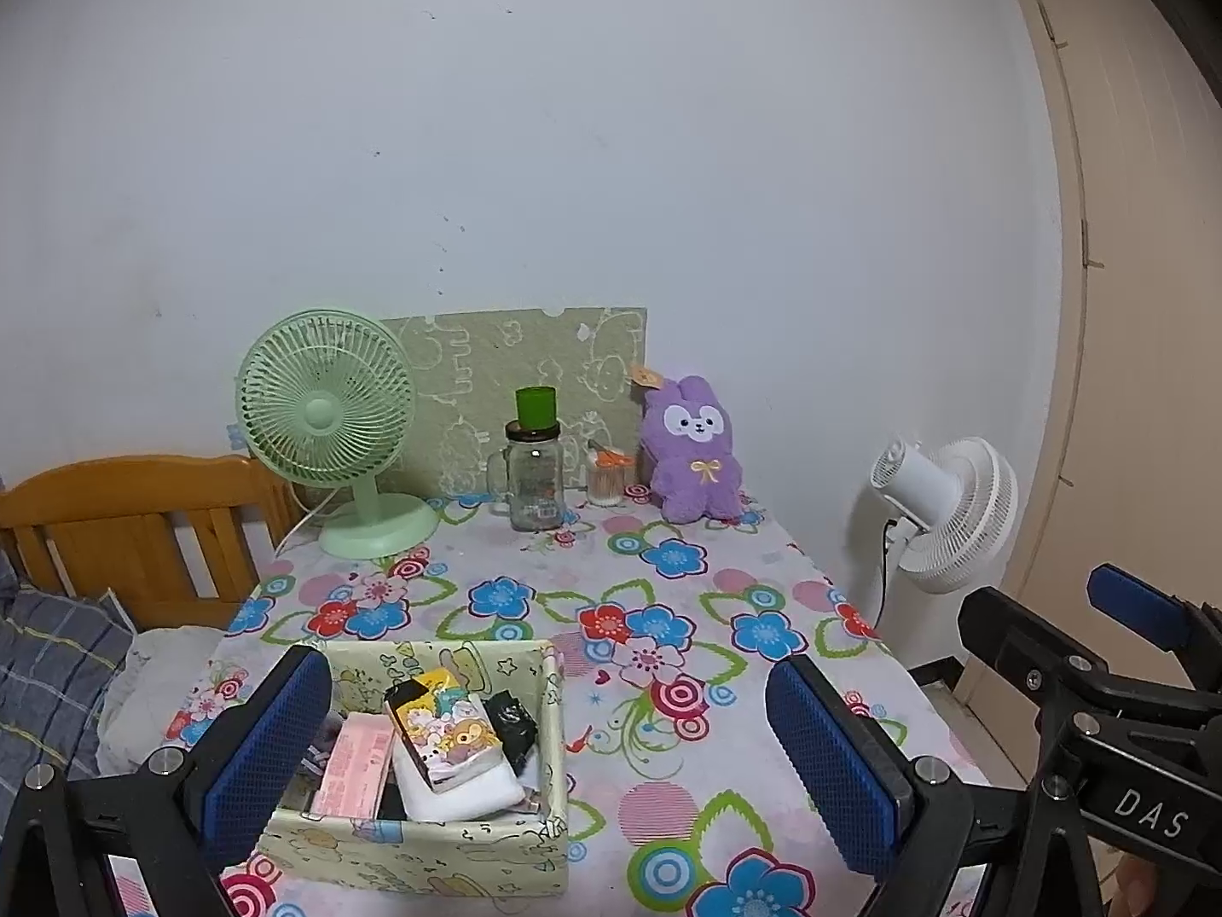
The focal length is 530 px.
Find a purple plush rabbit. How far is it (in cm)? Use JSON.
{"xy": [691, 450], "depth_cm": 70.4}
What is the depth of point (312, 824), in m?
0.22
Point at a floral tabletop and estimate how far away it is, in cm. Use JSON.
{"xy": [711, 587], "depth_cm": 56.8}
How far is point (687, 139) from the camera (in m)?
0.63
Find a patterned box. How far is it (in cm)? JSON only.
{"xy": [419, 847], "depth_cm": 22.5}
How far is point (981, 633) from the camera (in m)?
0.10
